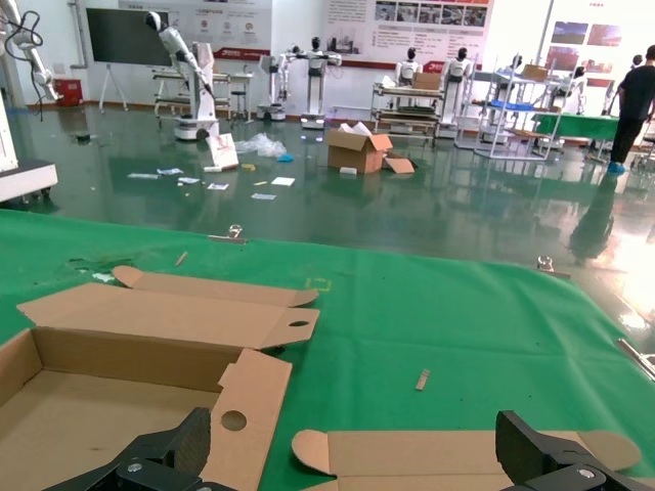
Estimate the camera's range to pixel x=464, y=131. 5.505 metres.
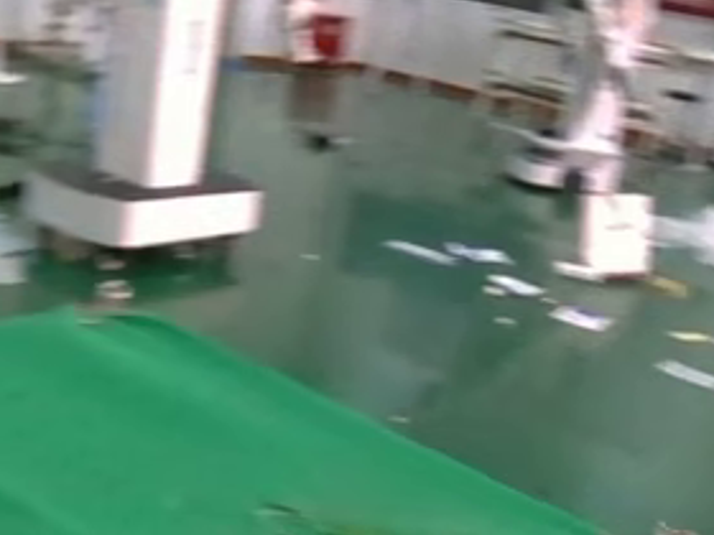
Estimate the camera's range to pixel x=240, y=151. 4.843 metres.
